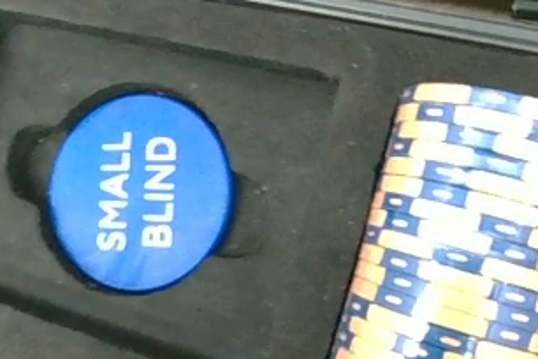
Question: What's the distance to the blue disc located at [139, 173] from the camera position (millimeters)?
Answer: 187 millimeters

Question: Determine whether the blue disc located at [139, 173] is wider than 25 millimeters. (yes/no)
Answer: yes

